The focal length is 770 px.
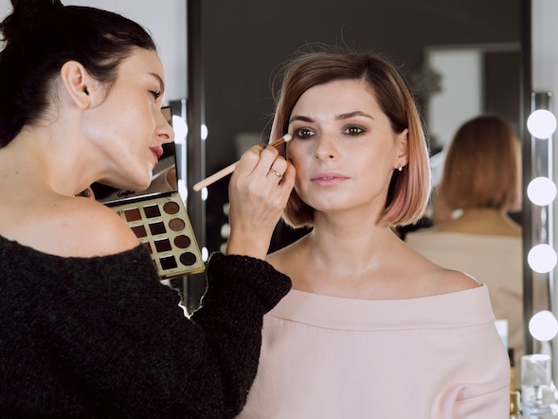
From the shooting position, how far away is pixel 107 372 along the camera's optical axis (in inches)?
29.2

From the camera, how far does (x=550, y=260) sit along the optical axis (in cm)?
187

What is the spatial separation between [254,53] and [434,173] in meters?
0.53

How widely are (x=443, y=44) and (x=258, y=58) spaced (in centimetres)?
46

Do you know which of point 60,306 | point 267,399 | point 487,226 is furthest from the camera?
point 487,226

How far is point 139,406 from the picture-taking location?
2.49 feet

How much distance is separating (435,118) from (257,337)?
117cm

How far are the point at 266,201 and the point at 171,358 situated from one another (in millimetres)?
283

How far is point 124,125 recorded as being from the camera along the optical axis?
2.87 ft

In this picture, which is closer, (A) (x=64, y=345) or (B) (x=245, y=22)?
(A) (x=64, y=345)

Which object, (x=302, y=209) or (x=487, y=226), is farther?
(x=487, y=226)

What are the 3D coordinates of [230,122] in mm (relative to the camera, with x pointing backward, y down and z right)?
(-1904, -216, -120)

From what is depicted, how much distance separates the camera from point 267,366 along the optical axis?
108cm

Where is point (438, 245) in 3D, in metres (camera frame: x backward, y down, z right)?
(-1.87, 0.09, 0.39)

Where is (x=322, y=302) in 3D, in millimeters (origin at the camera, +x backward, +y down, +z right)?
(-1109, 135, 63)

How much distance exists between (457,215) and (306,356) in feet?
2.95

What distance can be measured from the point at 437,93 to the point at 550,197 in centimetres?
37

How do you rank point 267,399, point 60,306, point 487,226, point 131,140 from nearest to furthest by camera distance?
point 60,306
point 131,140
point 267,399
point 487,226

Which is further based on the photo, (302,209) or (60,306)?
(302,209)

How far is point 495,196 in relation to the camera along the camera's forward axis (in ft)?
6.13

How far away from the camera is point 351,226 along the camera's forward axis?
1.15m

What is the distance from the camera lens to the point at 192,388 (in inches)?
30.3

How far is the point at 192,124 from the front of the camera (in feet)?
6.29
